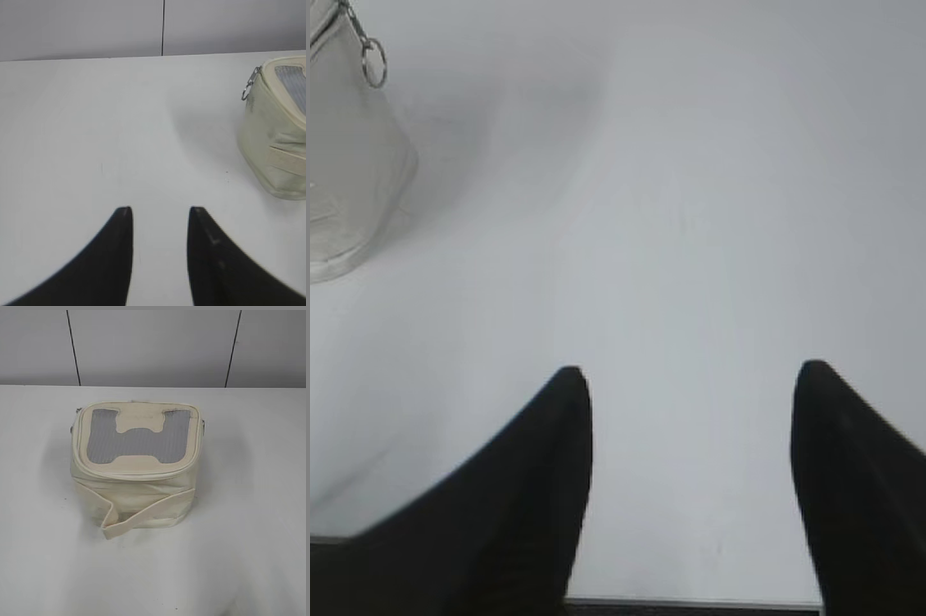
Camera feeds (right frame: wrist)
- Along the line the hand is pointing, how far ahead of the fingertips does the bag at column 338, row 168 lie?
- 28.0cm
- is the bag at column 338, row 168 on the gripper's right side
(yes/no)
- No
